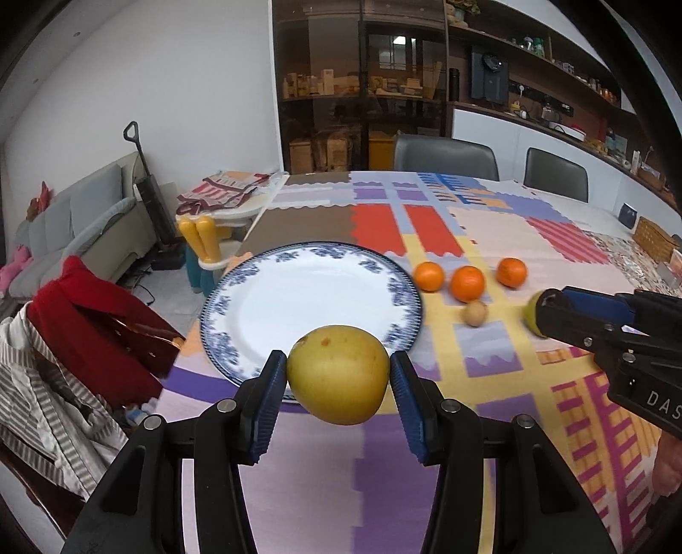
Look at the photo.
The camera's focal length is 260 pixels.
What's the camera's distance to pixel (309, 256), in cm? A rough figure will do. 32 centimetres from the camera.
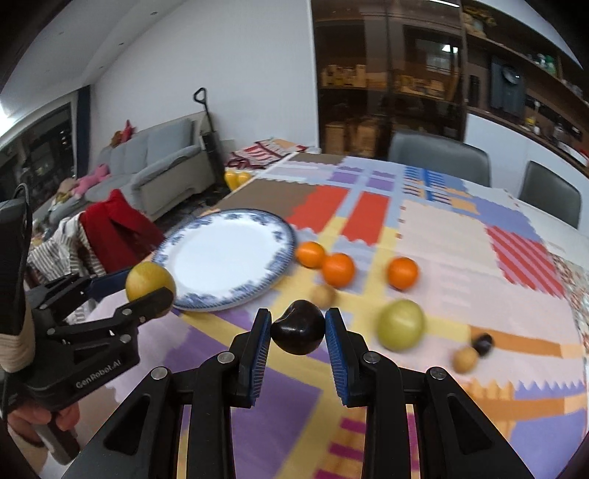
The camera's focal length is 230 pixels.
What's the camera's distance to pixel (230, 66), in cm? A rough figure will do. 134 centimetres from the camera.
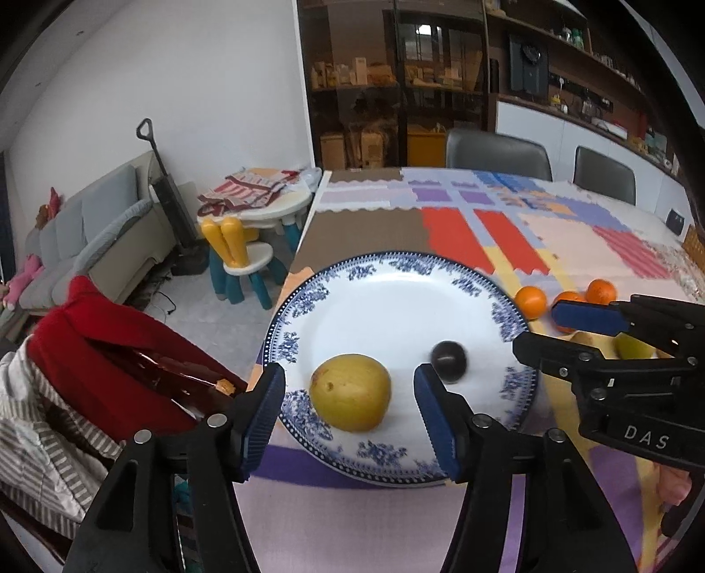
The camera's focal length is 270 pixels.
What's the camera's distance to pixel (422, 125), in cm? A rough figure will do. 110 centimetres from the camera.
